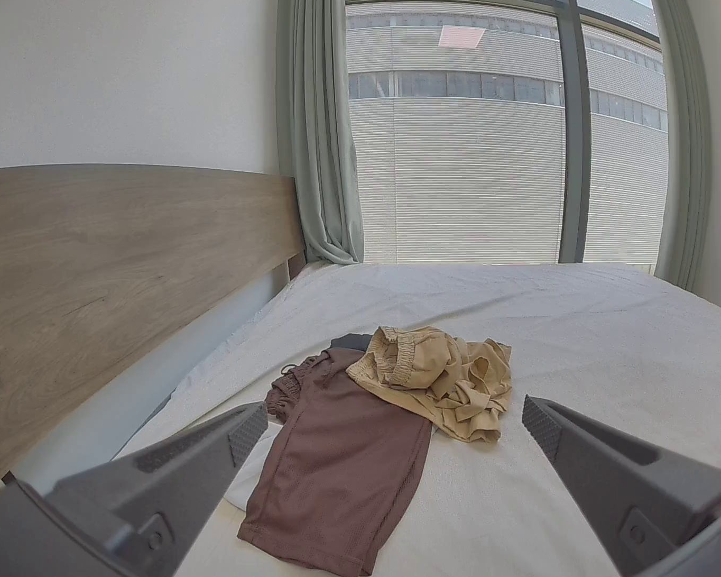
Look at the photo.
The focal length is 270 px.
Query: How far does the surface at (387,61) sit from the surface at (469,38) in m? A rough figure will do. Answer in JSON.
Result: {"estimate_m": 0.5}
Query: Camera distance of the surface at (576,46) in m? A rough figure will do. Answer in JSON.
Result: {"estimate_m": 0.9}
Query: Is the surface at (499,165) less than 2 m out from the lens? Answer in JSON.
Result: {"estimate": true}
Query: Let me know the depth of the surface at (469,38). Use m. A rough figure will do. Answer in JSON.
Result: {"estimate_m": 1.1}
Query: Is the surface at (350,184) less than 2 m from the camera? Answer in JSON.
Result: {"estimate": true}
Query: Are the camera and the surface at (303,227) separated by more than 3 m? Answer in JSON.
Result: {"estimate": false}
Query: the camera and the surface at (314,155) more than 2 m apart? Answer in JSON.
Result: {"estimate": false}
